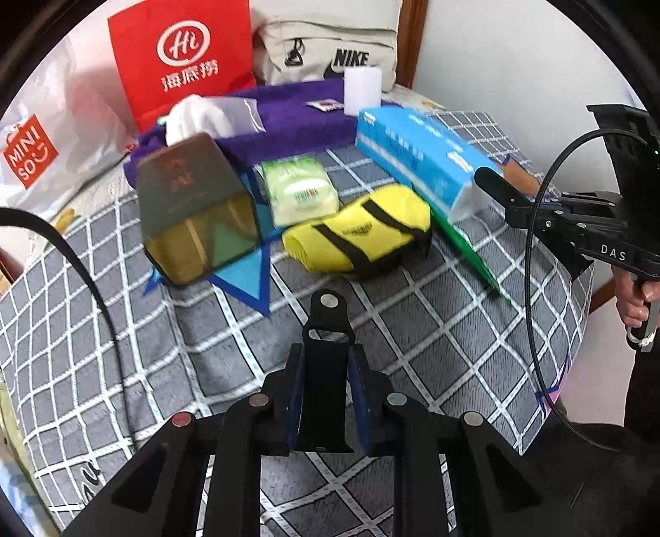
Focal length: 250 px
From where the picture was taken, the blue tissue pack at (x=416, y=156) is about 8in away.
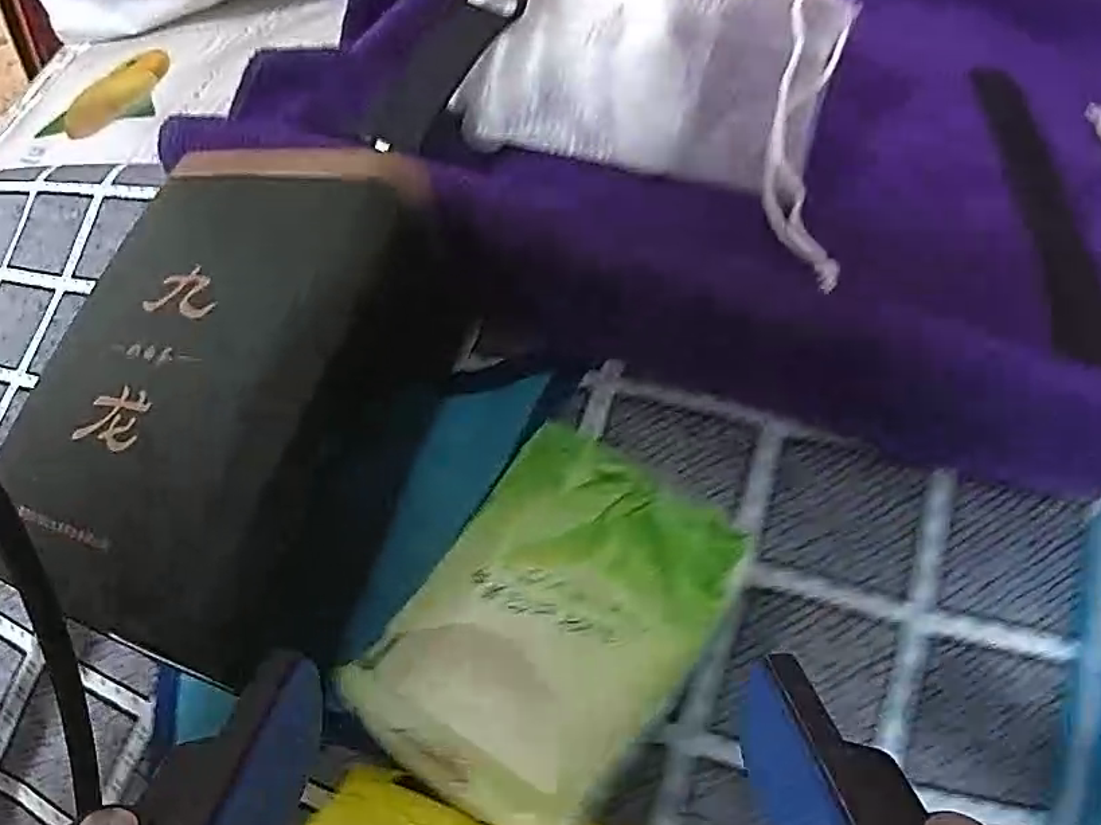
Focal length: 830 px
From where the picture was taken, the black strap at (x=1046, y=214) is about 8in away.
